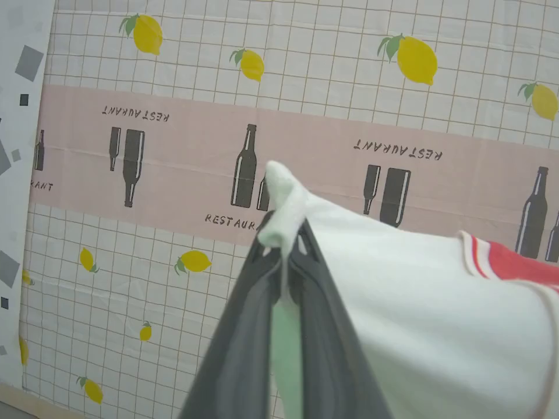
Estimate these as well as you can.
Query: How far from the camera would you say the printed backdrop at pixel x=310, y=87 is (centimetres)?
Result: approximately 61.1 centimetres
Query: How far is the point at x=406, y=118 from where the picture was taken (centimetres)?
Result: approximately 59.5 centimetres
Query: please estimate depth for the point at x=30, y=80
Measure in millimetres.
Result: approximately 678 millimetres
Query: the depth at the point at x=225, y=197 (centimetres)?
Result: approximately 65.0 centimetres
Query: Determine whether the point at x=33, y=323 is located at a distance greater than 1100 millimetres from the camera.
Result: no
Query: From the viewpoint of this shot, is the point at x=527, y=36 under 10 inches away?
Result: no
